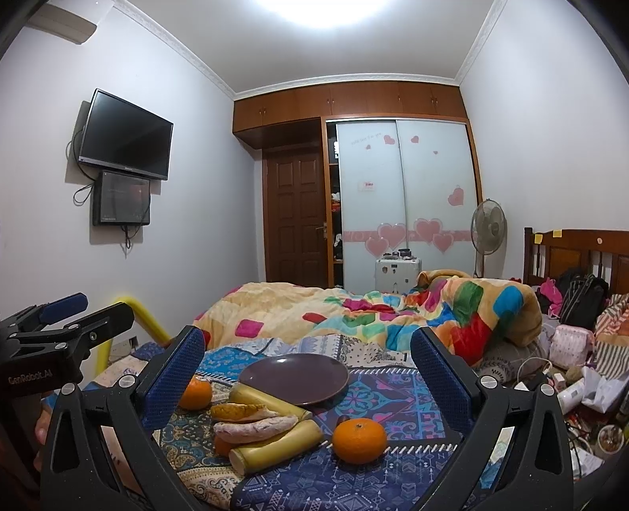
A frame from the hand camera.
camera range gap point (373, 107) over point (190, 192) ... 1.1 feet
point (205, 244) distance from viewpoint ... 6.6 feet
depth to point (215, 253) ... 7.1 feet
distance camera to point (162, 80) ... 4.0 feet
distance from camera to point (204, 290) ... 6.4 feet
depth to point (460, 211) ... 6.7 feet
range point (373, 107) to point (215, 253) ... 7.0 feet
